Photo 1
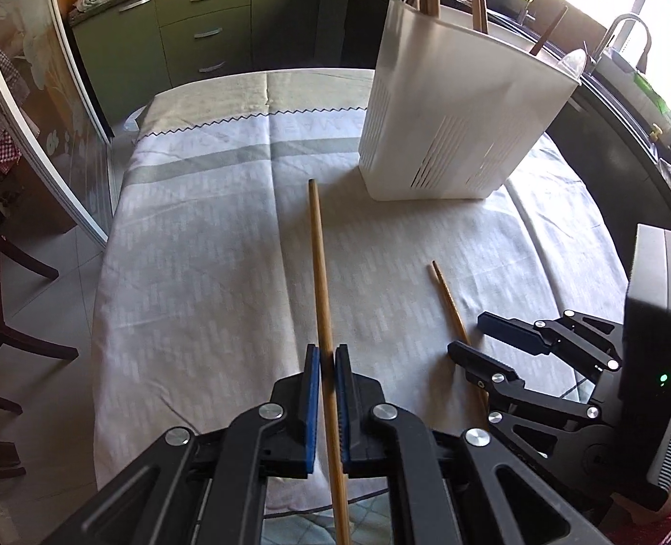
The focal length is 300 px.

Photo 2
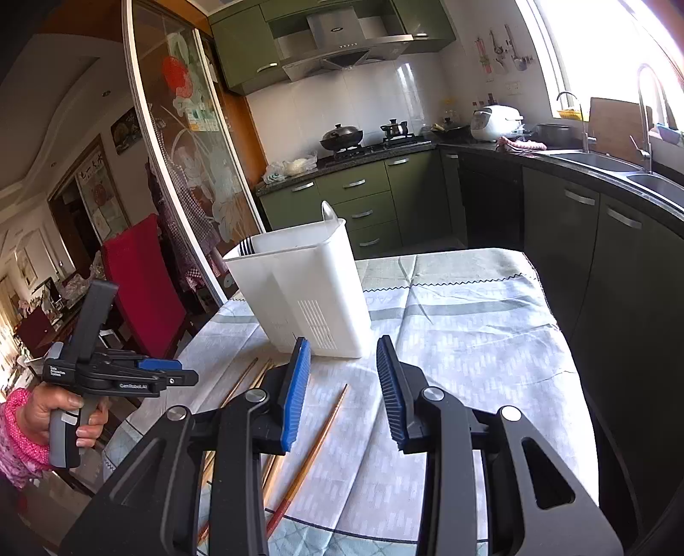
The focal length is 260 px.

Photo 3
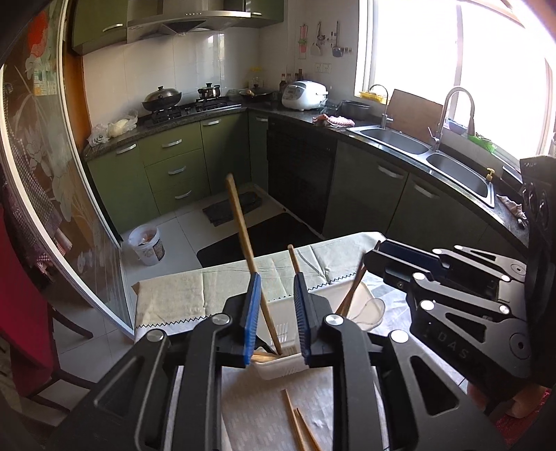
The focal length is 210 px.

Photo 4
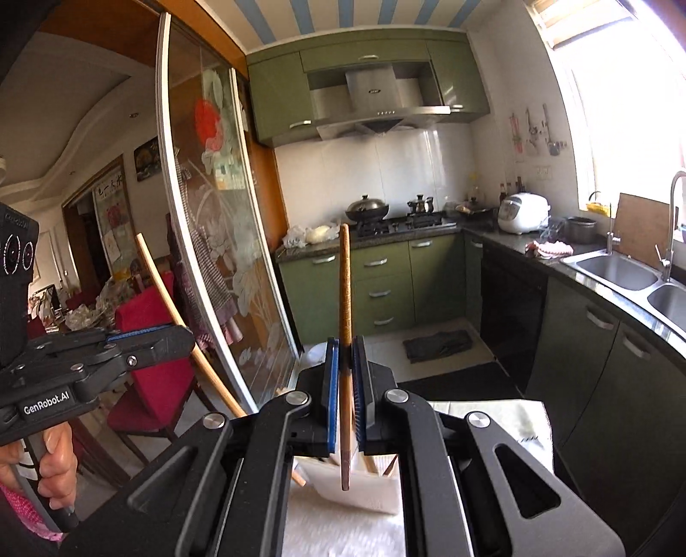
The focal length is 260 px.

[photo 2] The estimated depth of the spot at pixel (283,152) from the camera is 200.2 centimeters.
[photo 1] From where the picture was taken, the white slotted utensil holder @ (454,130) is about 17.2 centimeters away.
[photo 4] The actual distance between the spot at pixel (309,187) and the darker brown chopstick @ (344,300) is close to 210.5 centimeters.
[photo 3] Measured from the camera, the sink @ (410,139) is 98.6 centimeters away.
